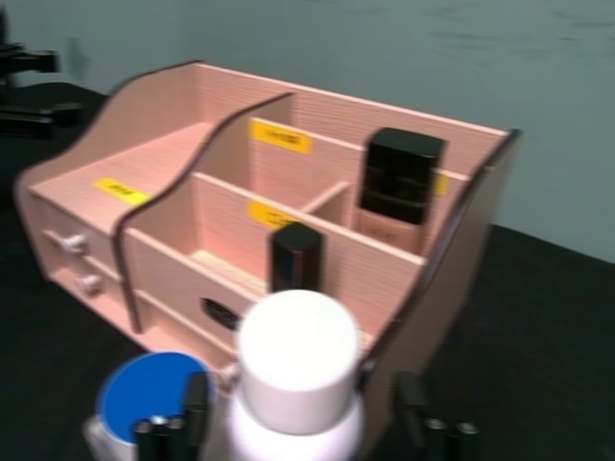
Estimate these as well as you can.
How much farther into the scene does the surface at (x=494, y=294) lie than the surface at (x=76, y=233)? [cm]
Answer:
~6.0 cm
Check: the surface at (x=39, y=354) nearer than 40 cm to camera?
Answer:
Yep
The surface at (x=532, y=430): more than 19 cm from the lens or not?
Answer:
Yep
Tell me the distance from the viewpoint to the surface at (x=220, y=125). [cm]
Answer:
~30.1 cm
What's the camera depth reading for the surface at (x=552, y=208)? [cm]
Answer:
~43.0 cm
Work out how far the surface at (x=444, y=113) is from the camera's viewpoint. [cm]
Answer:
~44.8 cm
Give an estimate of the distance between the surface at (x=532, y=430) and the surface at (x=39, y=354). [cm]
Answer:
~31.2 cm
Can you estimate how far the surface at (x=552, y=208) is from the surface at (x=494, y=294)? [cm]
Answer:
~12.6 cm
